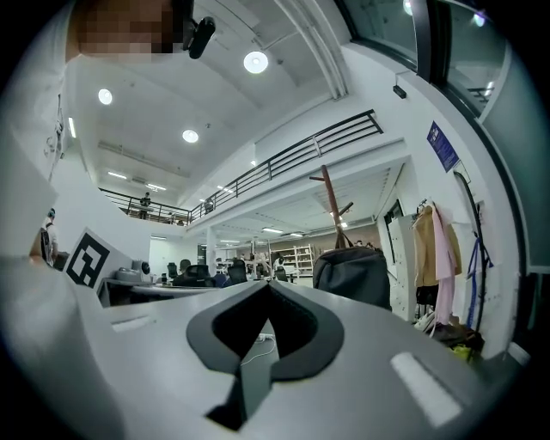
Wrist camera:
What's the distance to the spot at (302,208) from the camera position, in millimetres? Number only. 4003
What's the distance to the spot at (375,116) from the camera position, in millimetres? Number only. 1874
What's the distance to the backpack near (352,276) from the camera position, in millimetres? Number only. 410
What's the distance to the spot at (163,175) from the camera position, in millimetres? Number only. 4797
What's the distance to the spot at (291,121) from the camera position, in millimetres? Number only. 3341
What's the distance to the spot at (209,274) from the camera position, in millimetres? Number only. 1596
